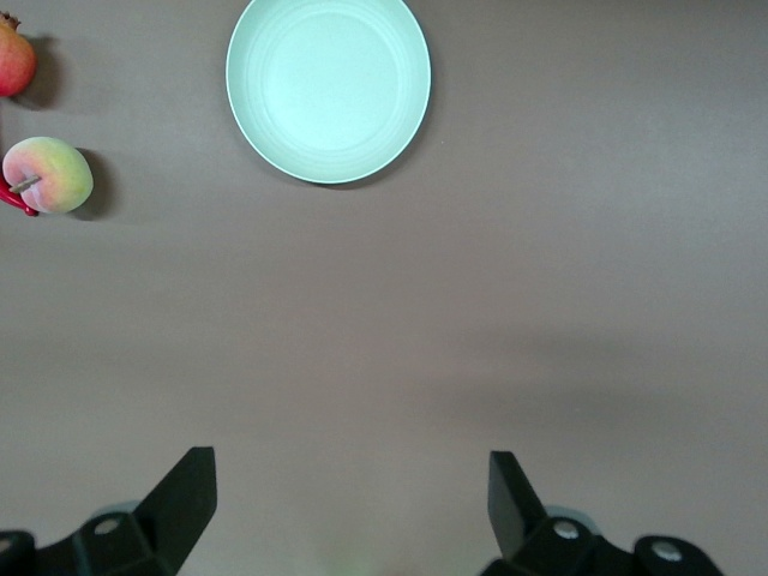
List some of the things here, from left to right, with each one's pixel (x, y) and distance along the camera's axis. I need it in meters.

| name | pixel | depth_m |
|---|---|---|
| peach | [49, 174] | 0.492 |
| light green plate | [327, 91] | 0.531 |

